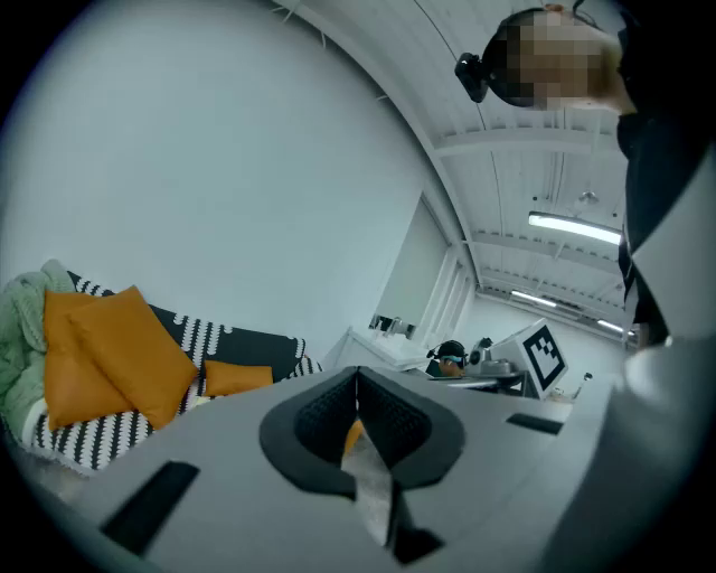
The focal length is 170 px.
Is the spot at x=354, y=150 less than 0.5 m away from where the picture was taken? no
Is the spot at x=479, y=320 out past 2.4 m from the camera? yes
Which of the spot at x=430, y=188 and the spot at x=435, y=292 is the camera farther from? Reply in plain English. It would be the spot at x=435, y=292.
